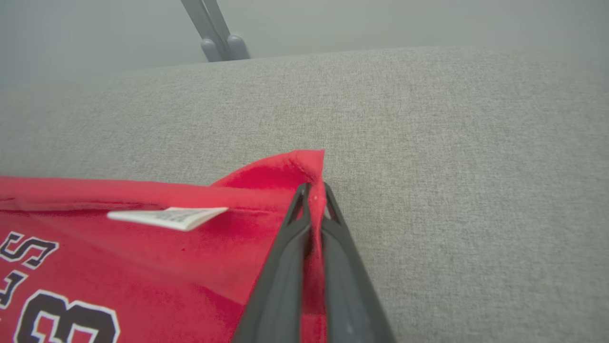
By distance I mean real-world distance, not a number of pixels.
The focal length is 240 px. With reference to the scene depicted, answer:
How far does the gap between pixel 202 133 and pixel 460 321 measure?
23.4 cm

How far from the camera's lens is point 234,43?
22.33 inches

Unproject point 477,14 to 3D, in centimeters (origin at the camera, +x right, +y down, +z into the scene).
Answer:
(34.7, -31.4, 45.4)

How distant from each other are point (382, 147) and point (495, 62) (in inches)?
6.36

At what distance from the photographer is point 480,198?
15.8cm

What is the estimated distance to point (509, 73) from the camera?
0.218 m

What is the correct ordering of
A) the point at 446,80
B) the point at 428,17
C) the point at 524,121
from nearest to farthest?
the point at 524,121 → the point at 446,80 → the point at 428,17

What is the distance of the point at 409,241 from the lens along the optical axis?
149mm

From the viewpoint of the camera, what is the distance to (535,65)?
0.221 metres

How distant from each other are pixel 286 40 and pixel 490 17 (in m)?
0.429

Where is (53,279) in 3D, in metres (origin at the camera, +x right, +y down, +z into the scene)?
(-0.177, 0.076, 0.155)

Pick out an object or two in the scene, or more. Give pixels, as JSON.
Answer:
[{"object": "white label", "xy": [166, 217]}]

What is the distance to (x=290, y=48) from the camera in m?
0.567

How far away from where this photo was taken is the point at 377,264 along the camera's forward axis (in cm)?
14.4

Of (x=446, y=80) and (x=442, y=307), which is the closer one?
(x=442, y=307)

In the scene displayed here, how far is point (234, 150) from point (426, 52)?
0.224 m

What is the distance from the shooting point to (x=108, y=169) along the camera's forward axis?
21.0 centimetres

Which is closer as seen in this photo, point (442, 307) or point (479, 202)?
point (442, 307)
